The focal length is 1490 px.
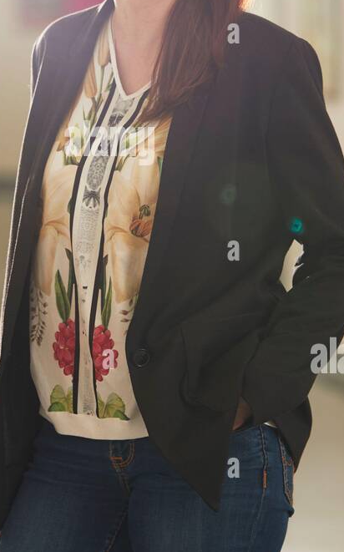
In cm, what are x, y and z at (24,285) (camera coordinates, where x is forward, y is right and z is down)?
(185, -18, 1)

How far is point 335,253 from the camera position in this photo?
6.02 ft

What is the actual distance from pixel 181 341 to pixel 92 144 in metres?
0.27

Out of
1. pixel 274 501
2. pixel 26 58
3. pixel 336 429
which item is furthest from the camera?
pixel 26 58

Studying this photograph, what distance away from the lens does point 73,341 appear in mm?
1818

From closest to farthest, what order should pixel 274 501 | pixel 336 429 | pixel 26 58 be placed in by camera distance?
pixel 274 501, pixel 336 429, pixel 26 58

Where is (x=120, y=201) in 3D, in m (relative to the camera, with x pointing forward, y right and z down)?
(1.78, -0.06, -0.09)

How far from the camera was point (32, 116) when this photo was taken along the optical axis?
193 cm

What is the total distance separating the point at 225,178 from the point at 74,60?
0.92ft

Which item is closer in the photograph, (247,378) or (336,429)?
(247,378)

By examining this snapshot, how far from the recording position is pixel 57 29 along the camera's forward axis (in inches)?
76.9

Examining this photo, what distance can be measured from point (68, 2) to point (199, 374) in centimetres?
1014

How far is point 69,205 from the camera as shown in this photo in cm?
182

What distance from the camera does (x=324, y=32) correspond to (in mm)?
5938

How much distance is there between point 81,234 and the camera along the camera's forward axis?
1803mm

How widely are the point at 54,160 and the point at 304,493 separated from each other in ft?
9.90

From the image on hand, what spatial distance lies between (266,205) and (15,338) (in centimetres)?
36

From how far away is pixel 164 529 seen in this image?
5.83 ft

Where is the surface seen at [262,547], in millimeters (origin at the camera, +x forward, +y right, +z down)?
(1795, 107, 320)

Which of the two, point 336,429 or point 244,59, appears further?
point 336,429

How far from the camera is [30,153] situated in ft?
6.27

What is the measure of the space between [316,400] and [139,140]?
4.09 metres

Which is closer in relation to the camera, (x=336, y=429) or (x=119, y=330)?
(x=119, y=330)
